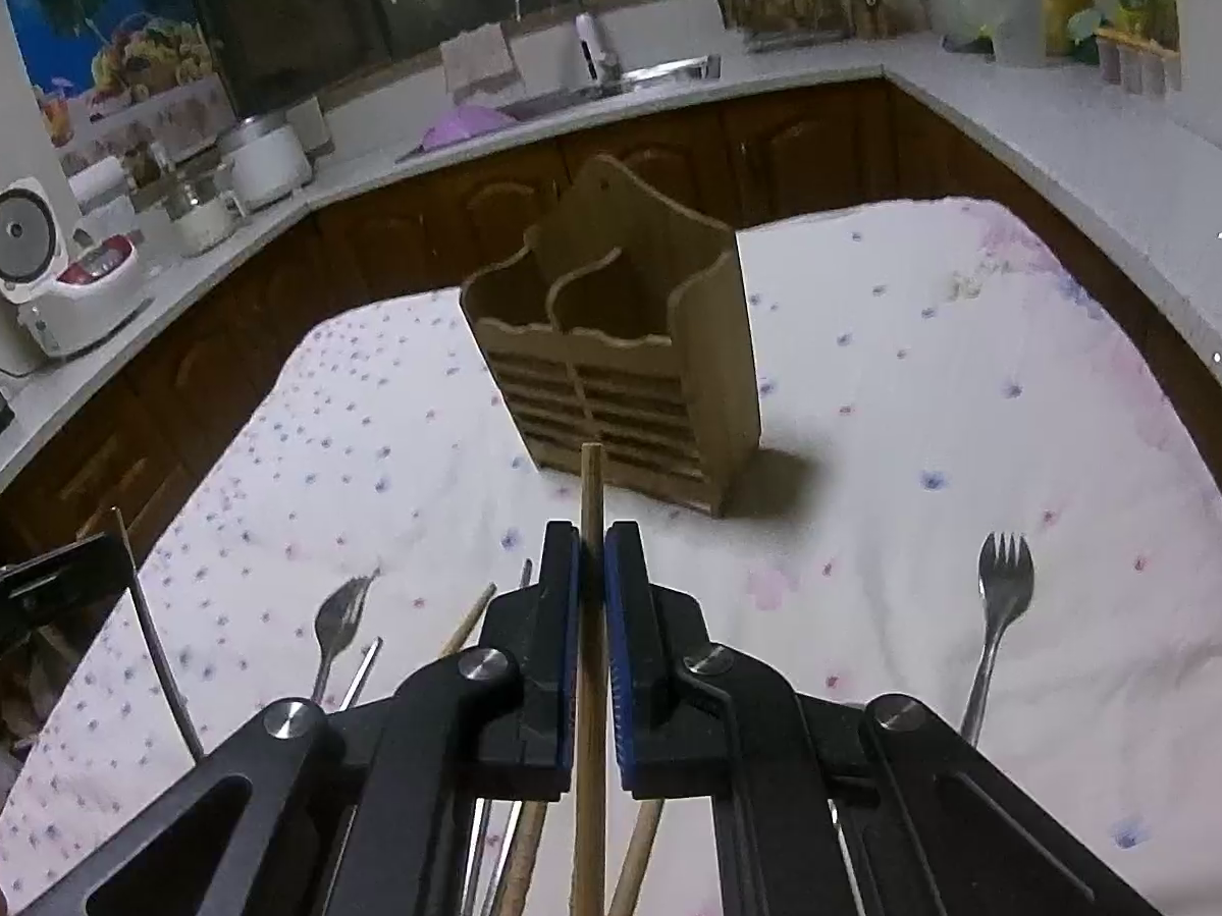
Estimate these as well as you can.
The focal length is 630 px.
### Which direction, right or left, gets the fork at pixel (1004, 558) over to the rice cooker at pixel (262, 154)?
Left

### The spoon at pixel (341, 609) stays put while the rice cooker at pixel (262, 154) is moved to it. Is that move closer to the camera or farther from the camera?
Closer

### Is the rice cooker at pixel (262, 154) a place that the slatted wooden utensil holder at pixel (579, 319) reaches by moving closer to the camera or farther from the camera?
Farther

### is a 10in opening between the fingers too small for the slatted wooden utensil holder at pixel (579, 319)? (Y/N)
N

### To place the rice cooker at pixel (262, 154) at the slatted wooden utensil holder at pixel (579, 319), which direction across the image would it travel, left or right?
Right

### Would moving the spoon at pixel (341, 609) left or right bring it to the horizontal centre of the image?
Right

